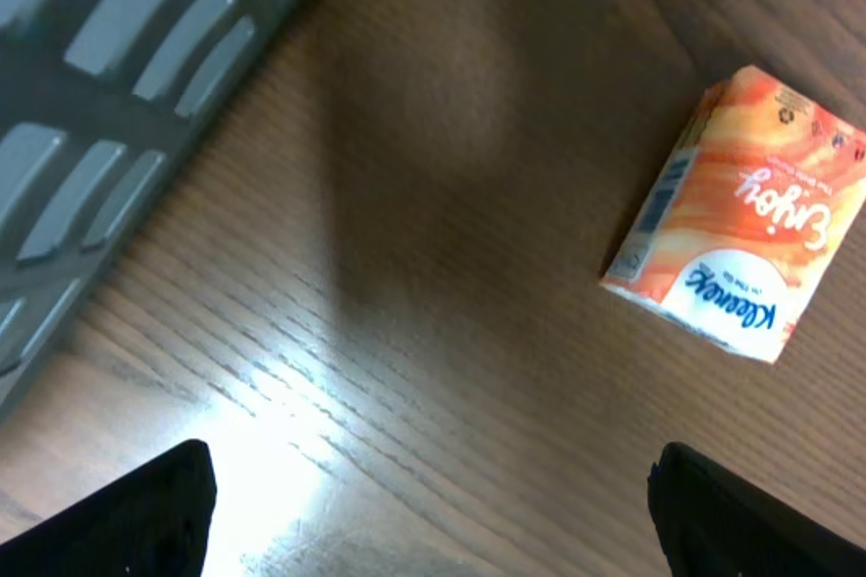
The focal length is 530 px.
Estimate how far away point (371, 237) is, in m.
0.177
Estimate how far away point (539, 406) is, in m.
0.185
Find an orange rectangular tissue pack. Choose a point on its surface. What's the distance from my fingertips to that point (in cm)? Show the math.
Where the fingertips would meet: at (422, 471), depth ≈ 9.5 cm
Orange rectangular tissue pack: at (773, 168), depth ≈ 15.3 cm
Ahead = object depth - fingertip depth = 15.3 - 9.5 = 5.8 cm
Right of the fingertips ≈ 10.2 cm
Down from the fingertips ≈ -6.7 cm
Distance = √(ahead² + right² + down²) = √(5.8² + 10.2² + (-6.7)²) = 13.5 cm
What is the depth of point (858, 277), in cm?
18.7
